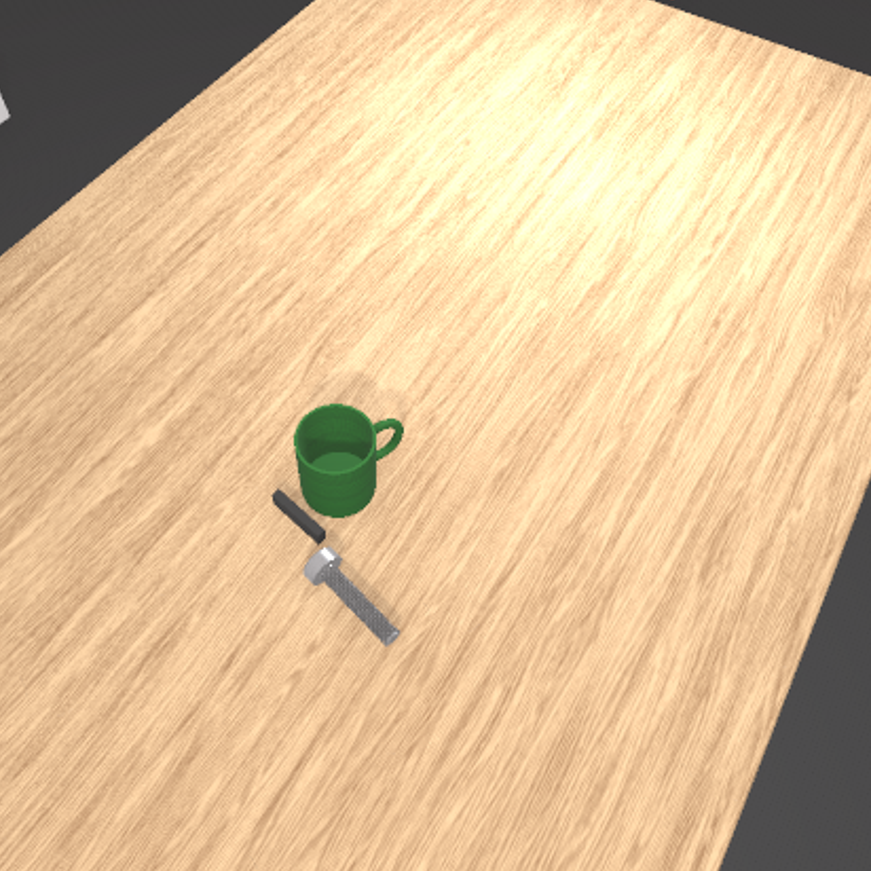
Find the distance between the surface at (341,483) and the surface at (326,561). 76 mm.
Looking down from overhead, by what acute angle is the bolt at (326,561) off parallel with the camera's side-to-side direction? 45°.
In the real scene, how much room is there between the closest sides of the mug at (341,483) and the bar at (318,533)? 14 mm.
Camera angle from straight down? 32°.
